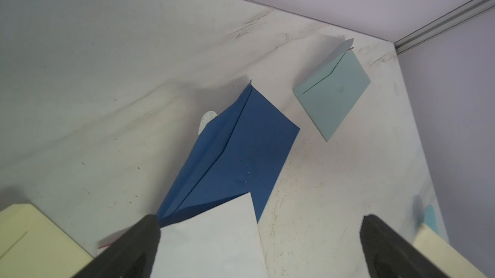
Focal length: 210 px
Looking at the gripper, you'd find the navy envelope off to the left in this shot.
The gripper is, relative to the paper located at (329,92) in this image, on the left.
The way the paper located at (329,92) must go, vertically in the frame, to land at the navy envelope is down.
